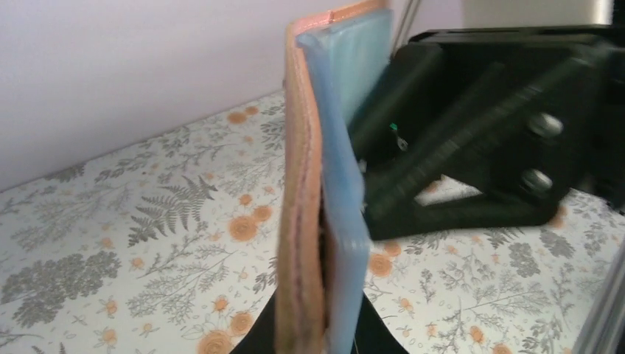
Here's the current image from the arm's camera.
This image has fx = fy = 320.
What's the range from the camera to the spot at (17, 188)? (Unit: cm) I'd estimate 48.6 cm.
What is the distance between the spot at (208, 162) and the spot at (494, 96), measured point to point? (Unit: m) Somewhere around 0.540 m.
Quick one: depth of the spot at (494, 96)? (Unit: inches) Close to 3.8 in.
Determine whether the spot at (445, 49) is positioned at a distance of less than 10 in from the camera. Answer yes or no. yes
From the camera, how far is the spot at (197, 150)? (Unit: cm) Around 59.1 cm.
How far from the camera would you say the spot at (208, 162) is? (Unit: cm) About 57.6 cm.
